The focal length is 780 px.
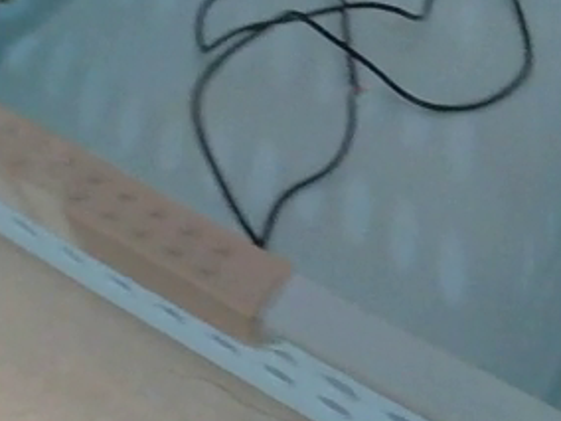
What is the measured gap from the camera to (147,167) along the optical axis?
0.750 feet

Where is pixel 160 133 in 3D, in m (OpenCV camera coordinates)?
(-0.036, -0.023, 0.236)

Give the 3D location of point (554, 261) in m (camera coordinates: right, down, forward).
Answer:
(0.076, 0.014, 0.215)

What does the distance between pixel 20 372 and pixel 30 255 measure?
3.4 cm

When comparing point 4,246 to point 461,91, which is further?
point 461,91

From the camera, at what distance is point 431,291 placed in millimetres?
210

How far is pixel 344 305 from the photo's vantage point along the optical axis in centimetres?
11.8

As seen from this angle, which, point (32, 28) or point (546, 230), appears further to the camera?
point (32, 28)

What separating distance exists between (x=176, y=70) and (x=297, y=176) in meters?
0.06

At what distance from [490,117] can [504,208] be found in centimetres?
3.3

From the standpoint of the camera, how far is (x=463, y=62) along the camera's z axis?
255 mm

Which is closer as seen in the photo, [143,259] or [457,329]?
[143,259]

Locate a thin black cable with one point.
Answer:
(350, 28)

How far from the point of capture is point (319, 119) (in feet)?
0.79

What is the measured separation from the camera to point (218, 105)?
0.795ft

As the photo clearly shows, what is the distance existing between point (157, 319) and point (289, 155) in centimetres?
6.9

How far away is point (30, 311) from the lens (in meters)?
0.21

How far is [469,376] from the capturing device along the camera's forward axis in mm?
113
